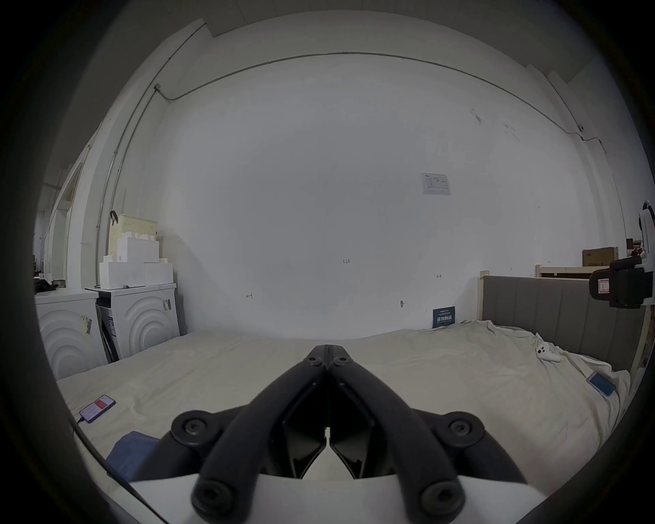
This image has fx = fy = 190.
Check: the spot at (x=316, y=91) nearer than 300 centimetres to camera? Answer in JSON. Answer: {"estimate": true}
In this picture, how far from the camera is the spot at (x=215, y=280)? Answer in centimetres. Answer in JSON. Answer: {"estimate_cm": 121.6}
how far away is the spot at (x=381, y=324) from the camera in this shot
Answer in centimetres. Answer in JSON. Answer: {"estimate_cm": 113.9}
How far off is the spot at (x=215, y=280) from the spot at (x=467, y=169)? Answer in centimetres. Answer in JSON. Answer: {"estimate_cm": 207.3}
